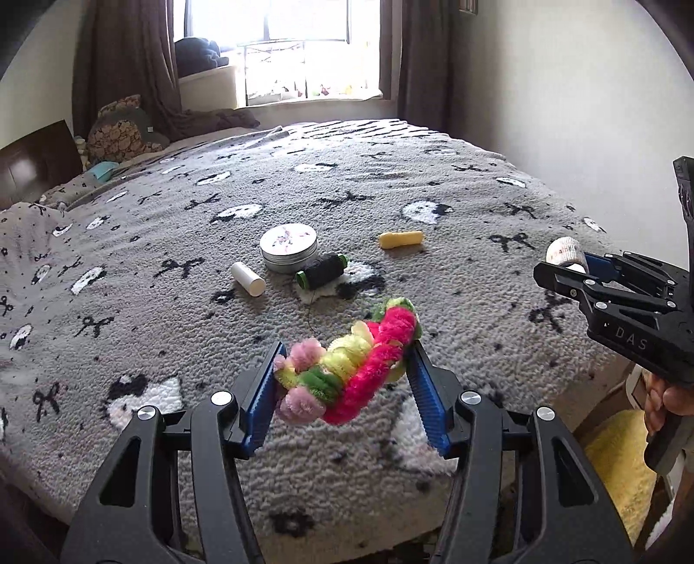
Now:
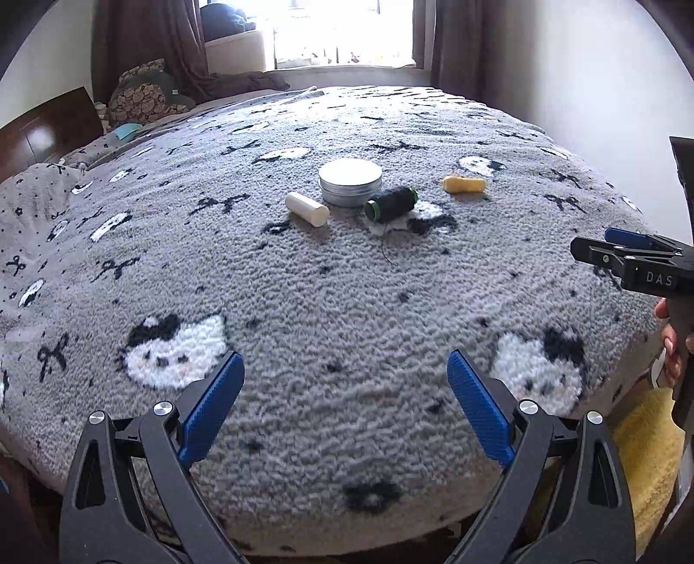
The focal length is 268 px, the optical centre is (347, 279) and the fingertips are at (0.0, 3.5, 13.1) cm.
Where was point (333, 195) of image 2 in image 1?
[272, 263]
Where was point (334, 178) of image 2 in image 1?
[272, 248]
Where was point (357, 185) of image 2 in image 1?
[291, 254]
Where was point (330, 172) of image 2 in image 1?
[269, 241]
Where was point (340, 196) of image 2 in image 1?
[277, 265]
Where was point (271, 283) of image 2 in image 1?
[215, 352]
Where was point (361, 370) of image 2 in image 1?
[280, 427]
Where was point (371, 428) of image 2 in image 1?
[287, 472]
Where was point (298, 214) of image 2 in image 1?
[241, 284]
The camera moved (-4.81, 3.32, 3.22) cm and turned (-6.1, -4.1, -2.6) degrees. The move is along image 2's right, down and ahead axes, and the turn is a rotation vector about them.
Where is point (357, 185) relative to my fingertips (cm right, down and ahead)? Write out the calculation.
In image 1: (291, 254)
Lens distortion: small
With the camera's turn undone = (291, 254) rotated by (6.1, 4.1, 2.6) degrees = (312, 223)
Disparity in x = 312 - 357 = -45 px
Pixels from centre = 312 - 347 = -35 px
Depth = (focal length × move right - pixels from centre × move ahead) / disparity = (268 × (-4.81) - (-35) × 3.22) / (-45) = (-1289.08 - (-112.7)) / (-45) = -1176.38 / (-45) = 26.1 cm
Right of the camera ≈ 1.0 cm
Down from the camera ≈ -9.6 cm
Offset = (right, down, depth) - fingertips = (1.0, -9.6, 26.1) - (0.0, 3.5, 13.1) = (1.0, -13.1, 13.0) cm
Is that point where the fingertips would close? no
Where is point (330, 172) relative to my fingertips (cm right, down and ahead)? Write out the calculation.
In image 1: (269, 241)
Lens distortion: small
With the camera's turn undone = (269, 241) rotated by (6.1, 4.1, 2.6) degrees = (290, 209)
Disparity in x = 290 - 330 = -40 px
Pixels from centre = 290 - 347 = -57 px
Depth = (focal length × move right - pixels from centre × move ahead) / disparity = (268 × (-4.81) - (-57) × 3.22) / (-40) = (-1289.08 - (-183.54)) / (-40) = -1105.54 / (-40) = 27.6 cm
Right of the camera ≈ -1.9 cm
Down from the camera ≈ -11.7 cm
Offset = (right, down, depth) - fingertips = (-1.9, -11.7, 27.6) - (0.0, 3.5, 13.1) = (-1.9, -15.2, 14.5) cm
Is that point where the fingertips would close? no
